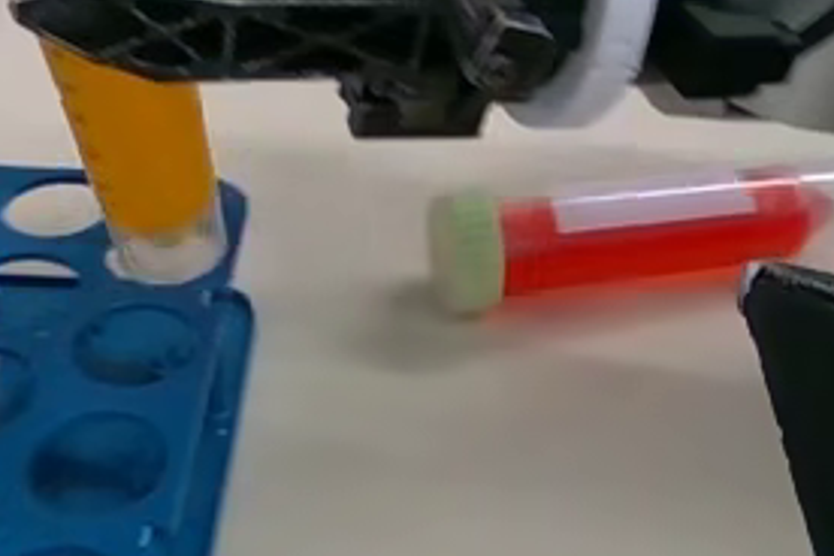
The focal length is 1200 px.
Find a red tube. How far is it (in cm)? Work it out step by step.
Pixel: (645, 237)
Opposite edges: (429, 255), (821, 228)
Size in the image = √((821 − 429)² + (255 − 228)²) = 393 px
Actual size ≈ 10.9 cm
Depth = focal length × actual size / size in the image = 1200 × 10.9 / 393 = 33.3 cm
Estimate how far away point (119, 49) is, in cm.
22.4
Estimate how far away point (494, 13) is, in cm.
20.7
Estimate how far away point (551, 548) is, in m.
0.263
